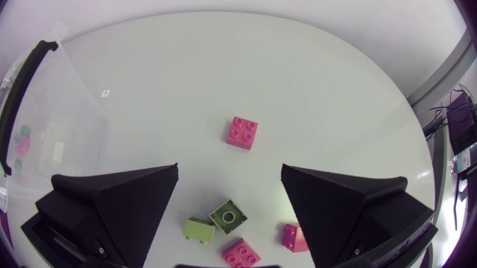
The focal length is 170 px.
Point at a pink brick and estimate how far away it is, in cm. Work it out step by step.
Position in the image: (241, 136)
Edge pixels: (237, 146), (245, 120)
Apparent size = √((245 - 237)² + (146 - 120)²) = 27 px
Physical size ≈ 3.4 cm
Distance = focal length · physical size / apparent size = 170 · 3.4 / 27 = 21.4 cm
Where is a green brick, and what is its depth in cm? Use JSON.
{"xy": [227, 217], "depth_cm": 16.5}
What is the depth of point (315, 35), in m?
0.339
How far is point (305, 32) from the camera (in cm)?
33.9
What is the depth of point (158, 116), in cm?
23.2
